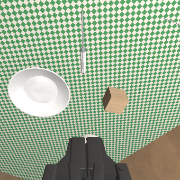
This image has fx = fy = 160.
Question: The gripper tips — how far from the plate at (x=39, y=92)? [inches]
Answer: About 14.0 inches

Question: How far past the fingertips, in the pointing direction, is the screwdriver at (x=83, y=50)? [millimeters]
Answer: About 285 millimeters

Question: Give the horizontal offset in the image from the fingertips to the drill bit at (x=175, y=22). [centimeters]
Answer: Right: 20.6 centimeters

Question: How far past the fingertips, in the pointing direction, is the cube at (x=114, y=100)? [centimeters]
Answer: About 24.8 centimeters

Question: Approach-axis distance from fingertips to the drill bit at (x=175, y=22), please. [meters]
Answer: About 0.300 meters

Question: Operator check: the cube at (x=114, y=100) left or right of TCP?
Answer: Right

